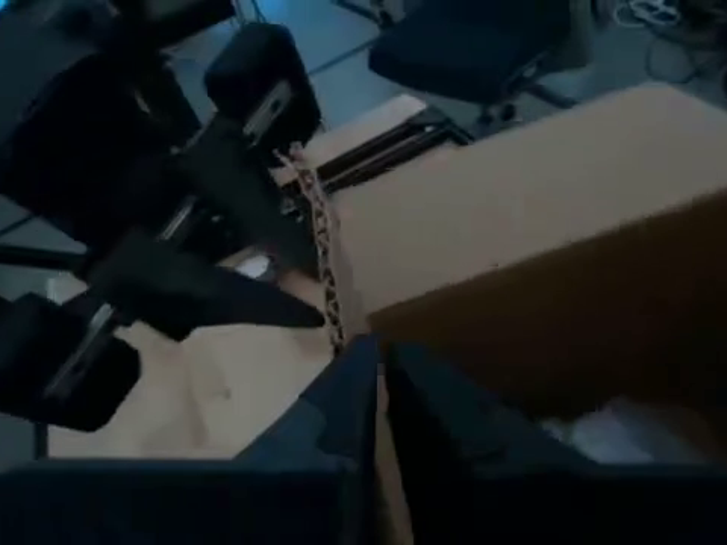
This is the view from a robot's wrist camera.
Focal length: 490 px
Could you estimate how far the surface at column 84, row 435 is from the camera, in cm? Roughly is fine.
Looks like 57 centimetres.
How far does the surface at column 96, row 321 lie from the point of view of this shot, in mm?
Looks like 188 millimetres.
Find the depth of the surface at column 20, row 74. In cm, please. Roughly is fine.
Depth: 16 centimetres.
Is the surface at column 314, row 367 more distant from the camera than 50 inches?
Nope.
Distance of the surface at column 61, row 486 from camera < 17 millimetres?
Nope.
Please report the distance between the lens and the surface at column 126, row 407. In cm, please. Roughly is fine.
That's 58 centimetres.
